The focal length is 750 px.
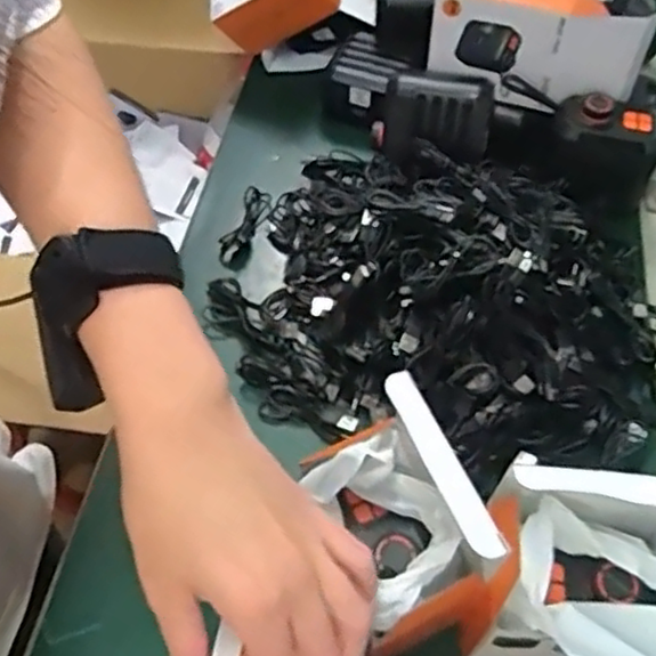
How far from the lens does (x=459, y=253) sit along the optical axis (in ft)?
1.750

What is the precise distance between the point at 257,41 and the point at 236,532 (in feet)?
1.896

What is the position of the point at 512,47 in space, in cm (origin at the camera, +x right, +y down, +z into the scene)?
(15.6, -23.7, 62.1)

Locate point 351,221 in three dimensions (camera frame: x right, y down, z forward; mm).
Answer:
(19, -85, 593)

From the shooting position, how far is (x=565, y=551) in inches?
15.62

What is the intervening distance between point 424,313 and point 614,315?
156 mm

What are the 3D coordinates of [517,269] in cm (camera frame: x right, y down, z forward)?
(13.3, -4.2, 52.6)

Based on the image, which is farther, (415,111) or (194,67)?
(194,67)

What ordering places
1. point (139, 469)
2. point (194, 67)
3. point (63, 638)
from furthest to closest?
point (194, 67) → point (63, 638) → point (139, 469)

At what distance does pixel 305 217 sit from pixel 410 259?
0.438 ft

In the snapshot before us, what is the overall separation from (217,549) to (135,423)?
57 mm

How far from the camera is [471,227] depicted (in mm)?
564

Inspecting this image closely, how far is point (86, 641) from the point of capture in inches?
19.37

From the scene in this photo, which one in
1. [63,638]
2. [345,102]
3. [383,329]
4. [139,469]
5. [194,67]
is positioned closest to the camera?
[139,469]

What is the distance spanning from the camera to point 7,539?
449mm

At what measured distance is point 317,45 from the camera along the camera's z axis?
30.33 inches

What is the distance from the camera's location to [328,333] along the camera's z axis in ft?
1.857

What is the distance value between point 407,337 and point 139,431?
0.280 meters

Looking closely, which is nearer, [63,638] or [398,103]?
[63,638]

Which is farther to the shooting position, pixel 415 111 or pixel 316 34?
pixel 316 34

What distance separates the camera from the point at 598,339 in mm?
563

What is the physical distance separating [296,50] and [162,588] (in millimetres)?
625

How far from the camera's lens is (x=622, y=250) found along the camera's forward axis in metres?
0.610
